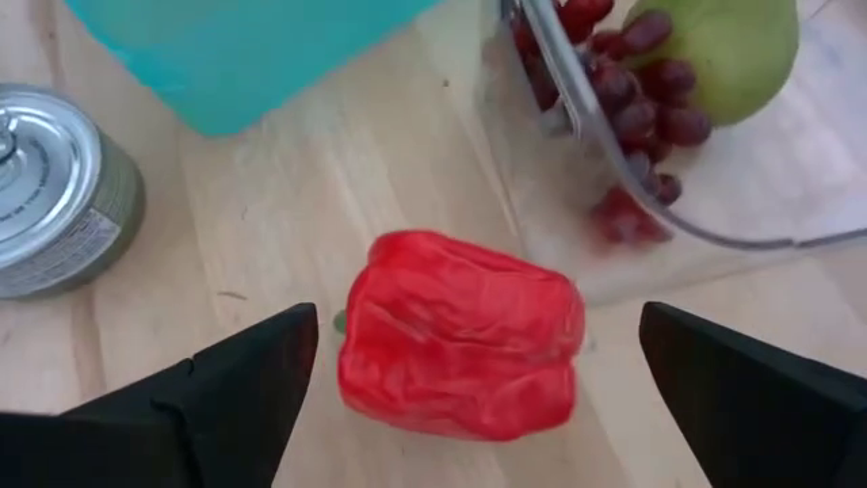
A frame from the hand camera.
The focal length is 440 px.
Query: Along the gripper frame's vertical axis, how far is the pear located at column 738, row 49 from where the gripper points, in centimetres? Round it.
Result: Up by 7 centimetres
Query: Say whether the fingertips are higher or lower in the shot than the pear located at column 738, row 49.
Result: Lower
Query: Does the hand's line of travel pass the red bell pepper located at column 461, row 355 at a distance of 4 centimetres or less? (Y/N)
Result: Y
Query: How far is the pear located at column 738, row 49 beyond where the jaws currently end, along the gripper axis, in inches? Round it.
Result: 4 inches
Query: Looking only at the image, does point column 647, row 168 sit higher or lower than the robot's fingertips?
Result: Higher
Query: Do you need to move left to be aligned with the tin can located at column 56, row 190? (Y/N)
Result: Y
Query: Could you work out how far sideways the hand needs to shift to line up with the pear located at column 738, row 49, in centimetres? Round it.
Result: Right by 11 centimetres
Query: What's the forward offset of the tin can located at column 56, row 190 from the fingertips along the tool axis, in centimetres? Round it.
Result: 7 centimetres
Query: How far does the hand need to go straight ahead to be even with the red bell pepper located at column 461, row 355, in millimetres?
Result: 11 millimetres
